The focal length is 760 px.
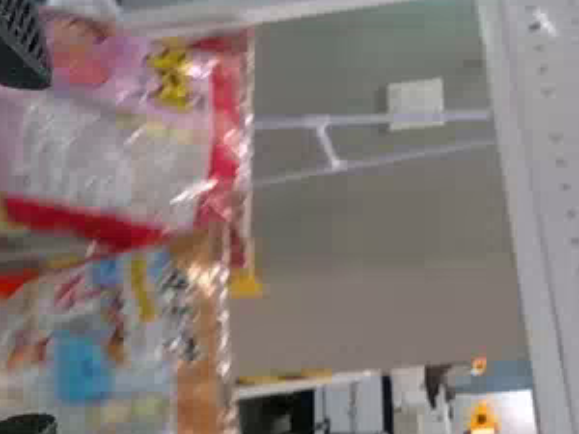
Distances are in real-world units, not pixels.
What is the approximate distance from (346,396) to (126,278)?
405.1 cm

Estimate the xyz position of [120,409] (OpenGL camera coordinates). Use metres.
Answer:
(-0.077, -0.088, -0.349)

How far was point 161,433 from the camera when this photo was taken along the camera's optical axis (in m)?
0.346

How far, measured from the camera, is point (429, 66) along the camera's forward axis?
5.533 ft

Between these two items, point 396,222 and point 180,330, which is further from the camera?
point 396,222

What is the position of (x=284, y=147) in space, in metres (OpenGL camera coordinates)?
(-0.009, 0.151, -1.679)

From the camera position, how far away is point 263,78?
1802 mm

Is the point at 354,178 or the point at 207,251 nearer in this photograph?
the point at 207,251

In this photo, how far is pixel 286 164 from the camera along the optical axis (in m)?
1.654

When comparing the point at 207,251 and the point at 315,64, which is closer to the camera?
the point at 207,251

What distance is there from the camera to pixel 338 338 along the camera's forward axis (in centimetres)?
192.2

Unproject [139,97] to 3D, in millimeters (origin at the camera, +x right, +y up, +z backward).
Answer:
(-82, 66, -432)

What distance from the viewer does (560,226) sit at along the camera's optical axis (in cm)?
39.2

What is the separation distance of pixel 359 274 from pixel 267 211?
240 mm

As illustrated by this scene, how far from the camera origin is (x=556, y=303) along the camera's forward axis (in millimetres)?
374

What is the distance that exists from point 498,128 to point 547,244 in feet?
0.251

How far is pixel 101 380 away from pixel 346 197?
126.7 centimetres

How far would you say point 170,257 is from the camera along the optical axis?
0.395m

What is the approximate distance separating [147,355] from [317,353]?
1.714 metres

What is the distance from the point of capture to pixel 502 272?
1.577 meters

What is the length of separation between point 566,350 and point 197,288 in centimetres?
18.5
